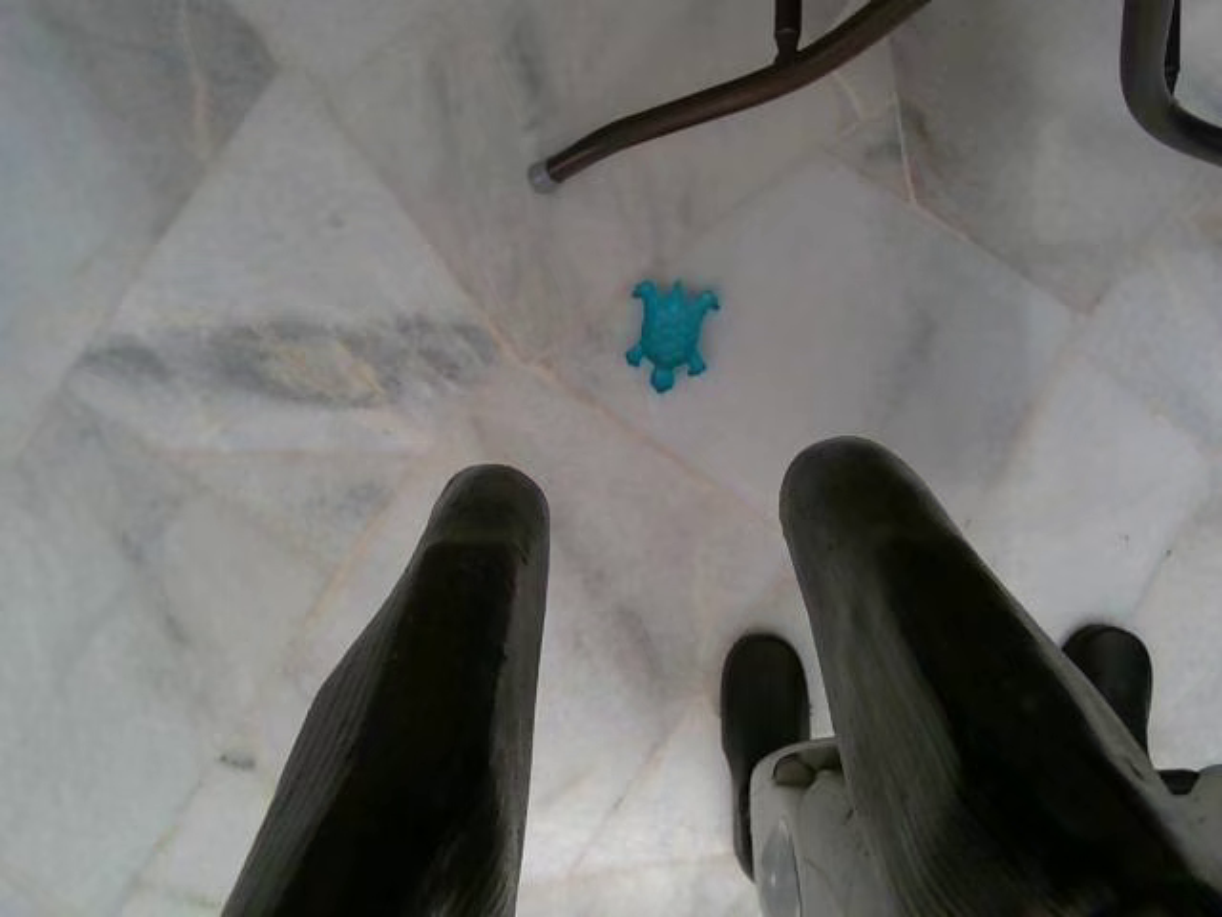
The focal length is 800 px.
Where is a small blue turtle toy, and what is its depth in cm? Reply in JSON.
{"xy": [669, 327], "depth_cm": 65.2}
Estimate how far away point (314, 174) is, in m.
0.69
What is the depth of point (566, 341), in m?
0.67
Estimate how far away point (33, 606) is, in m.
0.70
